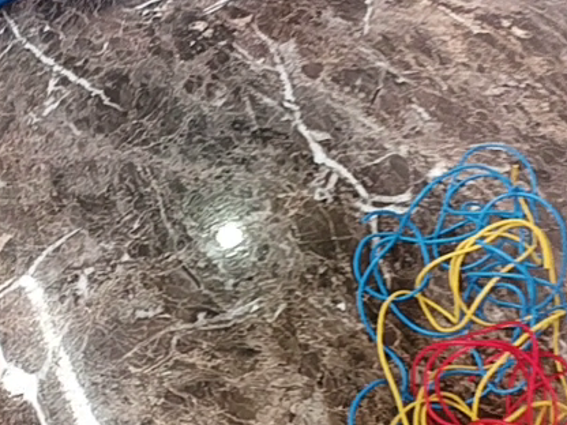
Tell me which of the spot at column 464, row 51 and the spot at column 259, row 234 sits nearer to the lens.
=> The spot at column 259, row 234
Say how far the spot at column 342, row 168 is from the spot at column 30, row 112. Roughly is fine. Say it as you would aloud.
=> Twenty-five centimetres
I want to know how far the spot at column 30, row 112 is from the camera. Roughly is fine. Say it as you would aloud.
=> Thirty-three centimetres
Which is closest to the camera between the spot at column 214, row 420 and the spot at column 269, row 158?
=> The spot at column 214, row 420
